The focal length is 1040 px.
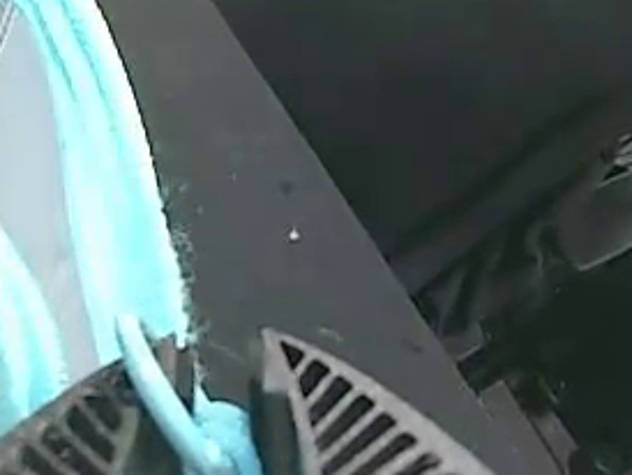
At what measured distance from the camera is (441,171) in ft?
2.524

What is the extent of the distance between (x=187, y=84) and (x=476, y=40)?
0.820ft

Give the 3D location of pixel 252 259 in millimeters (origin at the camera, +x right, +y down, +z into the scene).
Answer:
(-29, 10, 479)

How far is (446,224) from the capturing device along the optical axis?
2.598 ft

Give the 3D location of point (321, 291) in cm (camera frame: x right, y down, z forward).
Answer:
(0.3, 2.5, 49.3)

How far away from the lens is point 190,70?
0.529 m

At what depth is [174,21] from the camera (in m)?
0.544

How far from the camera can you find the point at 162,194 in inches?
18.41

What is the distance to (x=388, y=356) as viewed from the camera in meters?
0.496

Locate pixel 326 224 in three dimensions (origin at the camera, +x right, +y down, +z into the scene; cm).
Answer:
(0.5, -0.6, 52.4)

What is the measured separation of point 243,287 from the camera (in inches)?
18.27

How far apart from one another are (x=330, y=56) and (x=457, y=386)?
1.057 ft

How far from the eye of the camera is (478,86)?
71.3cm

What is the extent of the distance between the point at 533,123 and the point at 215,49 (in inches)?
9.98

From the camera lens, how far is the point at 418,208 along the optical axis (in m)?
0.793
